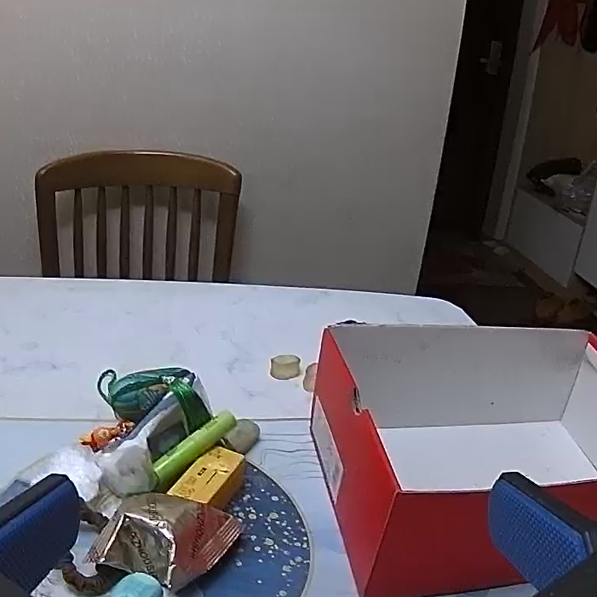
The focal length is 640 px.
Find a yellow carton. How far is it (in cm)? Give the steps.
Position in the image: (206, 473)
Opposite edges: (193, 463), (232, 498)
Span in pixels = sqrt((232 - 193)**2 + (498 - 463)**2) = 52 px
Real span ~ 3.8 cm
Distance from the camera = focal length * real span / span in pixels = 640 * 3.8 / 52 = 46.8 cm
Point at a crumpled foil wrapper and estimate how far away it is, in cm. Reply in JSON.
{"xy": [165, 540], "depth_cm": 36.9}
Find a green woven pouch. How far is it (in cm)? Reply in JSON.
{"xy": [146, 388], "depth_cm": 47.5}
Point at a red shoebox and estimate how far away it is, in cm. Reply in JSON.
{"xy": [427, 510], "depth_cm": 34.4}
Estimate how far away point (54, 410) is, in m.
0.542
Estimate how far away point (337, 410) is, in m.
0.458
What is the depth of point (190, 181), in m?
1.335
